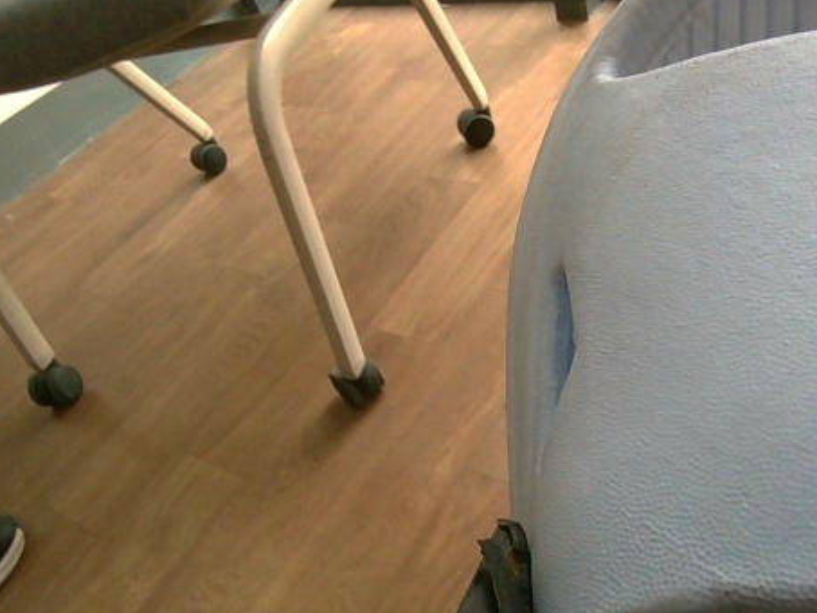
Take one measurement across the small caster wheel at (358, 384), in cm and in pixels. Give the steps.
True size ≈ 4.5 cm
Edges: (341, 393), (380, 374)
Apparent size = √((380 − 341)² + (393 − 374)²) = 43 px
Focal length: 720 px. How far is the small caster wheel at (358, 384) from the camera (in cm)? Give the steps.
Depth = focal length × true size / apparent size = 720 × 4.5 / 43 = 75.3 cm
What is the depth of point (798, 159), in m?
0.07
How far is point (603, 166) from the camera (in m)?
0.09
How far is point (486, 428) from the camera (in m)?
0.71
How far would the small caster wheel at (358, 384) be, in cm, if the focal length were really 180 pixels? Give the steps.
Depth = focal length × true size / apparent size = 180 × 4.5 / 43 = 18.8 cm
